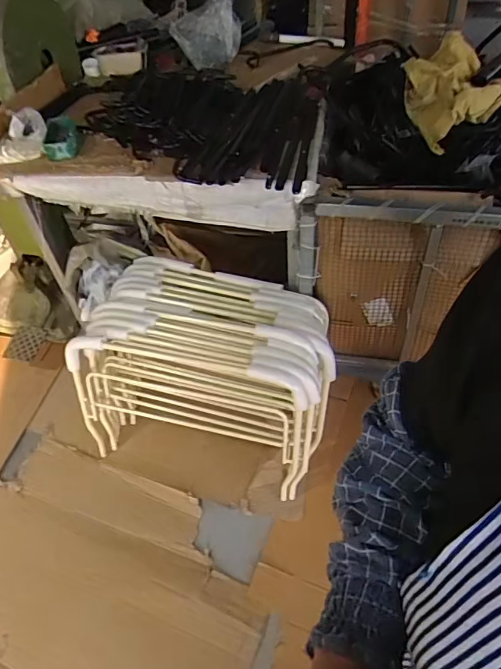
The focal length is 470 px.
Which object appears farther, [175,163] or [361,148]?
[361,148]

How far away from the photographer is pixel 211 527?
4.717 feet

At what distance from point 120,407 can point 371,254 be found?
89.5 cm

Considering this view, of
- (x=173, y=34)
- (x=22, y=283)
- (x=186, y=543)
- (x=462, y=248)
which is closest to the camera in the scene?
(x=462, y=248)

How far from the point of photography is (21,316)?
6.474 feet

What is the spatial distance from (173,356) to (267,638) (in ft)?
2.554

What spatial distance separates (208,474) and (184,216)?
79.9cm

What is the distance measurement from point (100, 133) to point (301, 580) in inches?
56.20

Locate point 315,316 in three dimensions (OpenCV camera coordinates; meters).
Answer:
(0.196, -0.055, 1.417)

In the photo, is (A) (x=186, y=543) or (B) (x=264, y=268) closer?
(A) (x=186, y=543)

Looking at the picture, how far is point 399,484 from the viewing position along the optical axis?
398 millimetres

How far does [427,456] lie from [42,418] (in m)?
1.613

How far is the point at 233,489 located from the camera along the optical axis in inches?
59.07

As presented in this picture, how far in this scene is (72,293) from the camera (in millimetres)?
1574

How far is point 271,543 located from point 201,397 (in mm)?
473

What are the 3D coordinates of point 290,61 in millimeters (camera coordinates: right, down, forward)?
(146, -1001, 1726)

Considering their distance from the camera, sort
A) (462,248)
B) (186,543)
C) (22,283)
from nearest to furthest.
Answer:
(462,248) → (186,543) → (22,283)

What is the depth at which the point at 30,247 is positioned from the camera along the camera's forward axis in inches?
77.47

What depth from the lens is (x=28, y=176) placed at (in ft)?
4.315

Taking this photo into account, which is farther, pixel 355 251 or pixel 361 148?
pixel 361 148

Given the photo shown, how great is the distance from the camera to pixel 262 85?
1.584 meters

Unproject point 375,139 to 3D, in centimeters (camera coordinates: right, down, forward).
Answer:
(38.9, -60.5, 145.8)

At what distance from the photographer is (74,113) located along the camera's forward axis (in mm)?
1482
